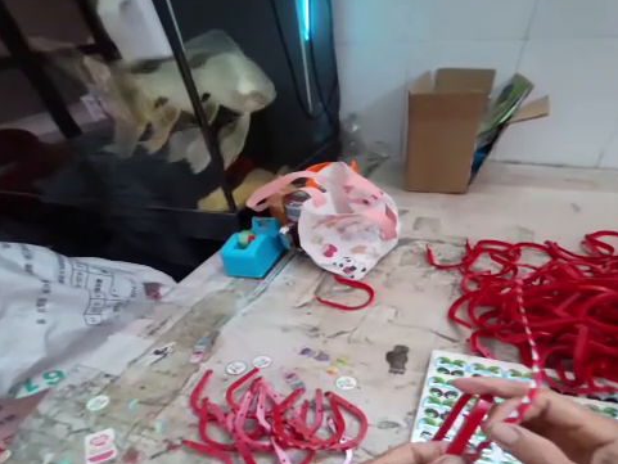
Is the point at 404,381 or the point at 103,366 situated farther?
the point at 103,366

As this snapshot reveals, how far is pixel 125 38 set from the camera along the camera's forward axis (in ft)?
1.940

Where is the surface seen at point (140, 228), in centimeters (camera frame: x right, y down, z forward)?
(-42.5, -0.1, 108.8)

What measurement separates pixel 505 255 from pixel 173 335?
1.873 feet

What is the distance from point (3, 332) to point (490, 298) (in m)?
0.862

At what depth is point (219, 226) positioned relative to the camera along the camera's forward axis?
105.6 cm

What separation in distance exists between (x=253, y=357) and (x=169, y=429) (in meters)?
0.148

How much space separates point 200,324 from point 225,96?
1.622 ft

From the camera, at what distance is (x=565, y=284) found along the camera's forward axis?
468mm

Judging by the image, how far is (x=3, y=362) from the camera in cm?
73.9

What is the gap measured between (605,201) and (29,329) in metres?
1.226

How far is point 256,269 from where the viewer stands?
69.1 cm

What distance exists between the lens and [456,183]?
0.942 m

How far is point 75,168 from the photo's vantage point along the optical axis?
49.11 inches

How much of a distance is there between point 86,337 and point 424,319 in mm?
717

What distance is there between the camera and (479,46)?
3.302 ft

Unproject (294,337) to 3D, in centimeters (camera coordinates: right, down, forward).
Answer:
(-2.1, 19.9, 54.7)

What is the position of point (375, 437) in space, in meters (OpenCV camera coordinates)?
(0.071, 0.291, 0.378)

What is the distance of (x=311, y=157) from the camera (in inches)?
43.08
